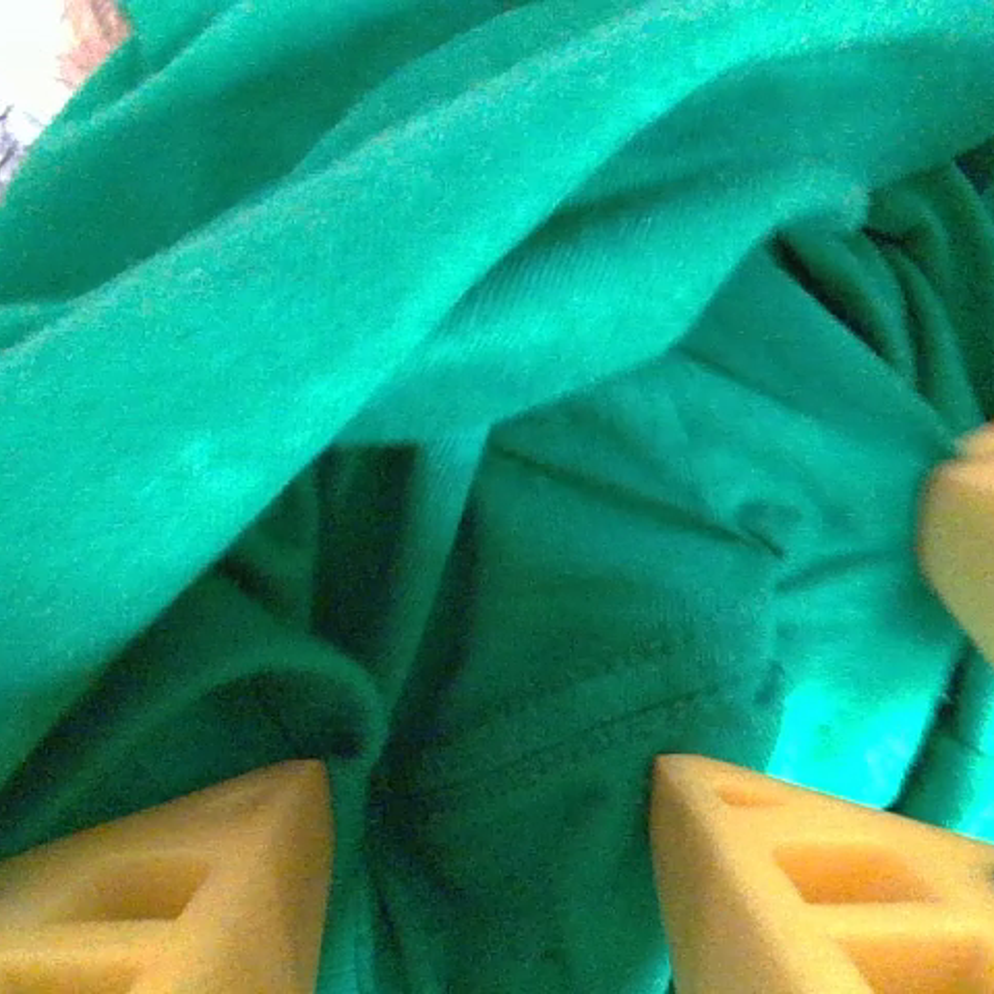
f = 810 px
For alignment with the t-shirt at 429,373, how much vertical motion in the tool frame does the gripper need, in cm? 4.9 up
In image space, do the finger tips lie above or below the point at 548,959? above
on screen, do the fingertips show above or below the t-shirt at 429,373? below
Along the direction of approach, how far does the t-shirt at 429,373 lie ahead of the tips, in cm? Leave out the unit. 0.6
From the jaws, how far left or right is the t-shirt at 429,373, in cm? 0.6 left
